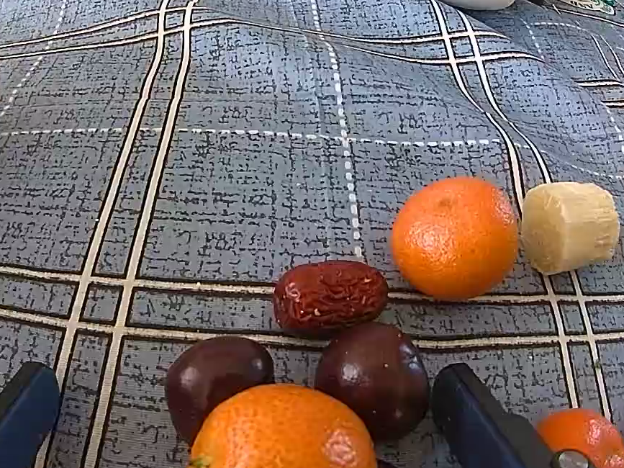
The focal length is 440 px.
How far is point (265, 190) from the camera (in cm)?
15.3
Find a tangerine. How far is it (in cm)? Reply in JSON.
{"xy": [571, 430], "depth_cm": 8.1}
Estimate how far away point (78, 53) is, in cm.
21.4
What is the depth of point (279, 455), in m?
0.060
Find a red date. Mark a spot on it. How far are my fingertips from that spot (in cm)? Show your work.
Where the fingertips would meet: pixel (246, 352), depth ≈ 13.1 cm
Red date: pixel (342, 293), depth ≈ 11.3 cm
Ahead = object depth − fingertip depth = 11.3 − 13.1 = -1.8 cm
Right of the fingertips ≈ 2.5 cm
Down from the fingertips ≈ -2.0 cm
Straight-line distance = √(ahead² + right² + down²) = √((-1.8)² + 2.5² + (-2.0)²) = 3.7 cm
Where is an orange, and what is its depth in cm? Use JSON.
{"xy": [283, 462], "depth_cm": 6.0}
